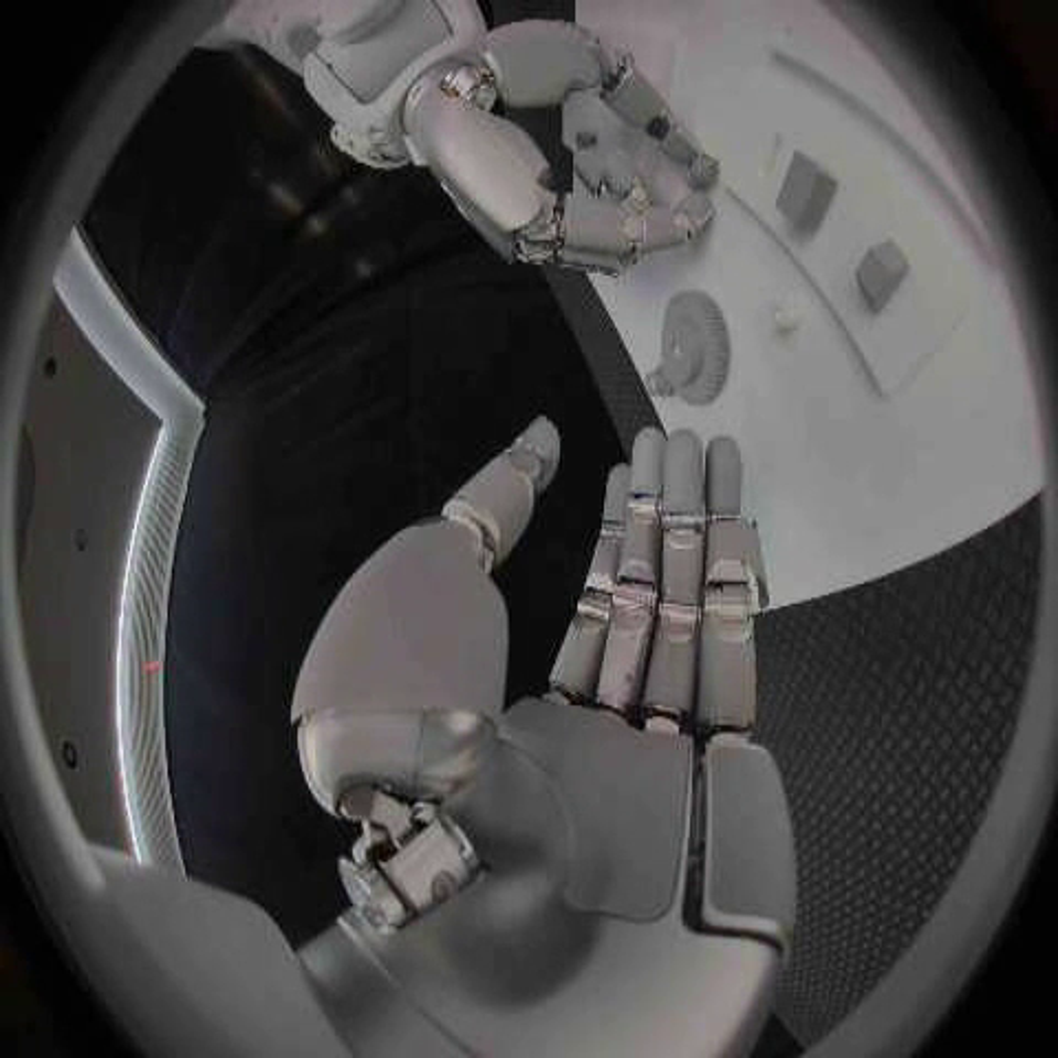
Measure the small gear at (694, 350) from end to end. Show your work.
Real span ≈ 5.8 cm
Opposite edges: (681, 399), (709, 297)
Span in pixels = √((709 - 681)² + (399 - 297)²) = 106 px
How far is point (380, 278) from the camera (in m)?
0.878
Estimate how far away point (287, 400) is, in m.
0.813
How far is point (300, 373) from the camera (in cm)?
83.4
